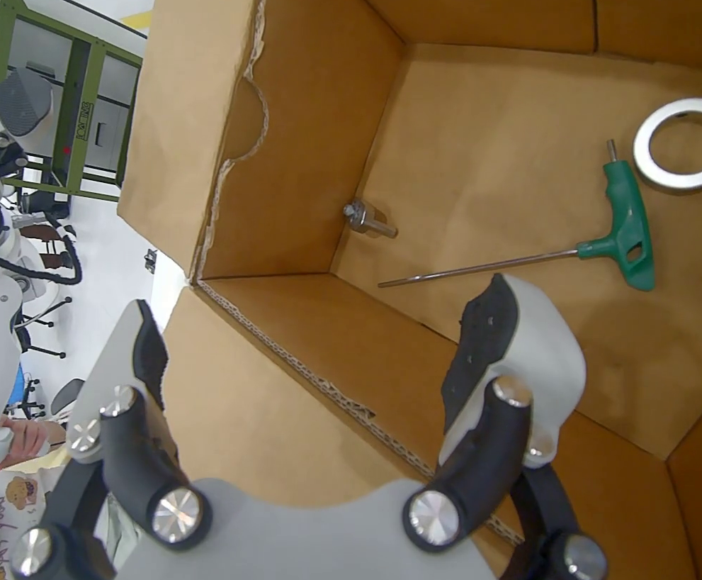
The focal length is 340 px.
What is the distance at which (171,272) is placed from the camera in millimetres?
508

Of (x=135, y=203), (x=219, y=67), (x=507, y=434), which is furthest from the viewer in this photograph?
(x=135, y=203)

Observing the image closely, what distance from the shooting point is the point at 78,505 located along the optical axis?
0.064 meters

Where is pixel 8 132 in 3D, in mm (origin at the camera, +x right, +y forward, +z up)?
(-239, 203, 110)

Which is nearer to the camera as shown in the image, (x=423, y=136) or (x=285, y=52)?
(x=285, y=52)

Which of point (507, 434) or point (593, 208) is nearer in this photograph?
point (507, 434)

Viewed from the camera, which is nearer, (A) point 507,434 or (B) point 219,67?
(A) point 507,434

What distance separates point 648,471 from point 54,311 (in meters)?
3.564

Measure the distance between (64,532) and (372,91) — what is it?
0.321 m

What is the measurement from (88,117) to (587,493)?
1.648m

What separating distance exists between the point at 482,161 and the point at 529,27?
8.9 centimetres

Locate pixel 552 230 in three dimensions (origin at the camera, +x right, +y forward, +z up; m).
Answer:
(0.139, 0.242, 0.040)

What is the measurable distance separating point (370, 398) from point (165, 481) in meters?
0.128

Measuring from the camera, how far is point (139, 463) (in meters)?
0.063

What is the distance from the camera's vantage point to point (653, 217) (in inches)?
8.25

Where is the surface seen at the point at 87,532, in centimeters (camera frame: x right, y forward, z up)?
(-5.6, 6.4, -5.1)

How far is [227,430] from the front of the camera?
0.644 ft

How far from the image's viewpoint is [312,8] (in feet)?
0.679

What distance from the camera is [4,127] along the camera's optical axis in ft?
0.663

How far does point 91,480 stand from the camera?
6.9 cm

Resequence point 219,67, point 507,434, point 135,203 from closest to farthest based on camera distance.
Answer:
point 507,434 < point 219,67 < point 135,203

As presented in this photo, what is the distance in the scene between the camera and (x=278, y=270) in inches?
11.65

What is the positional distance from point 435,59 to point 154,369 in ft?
1.022
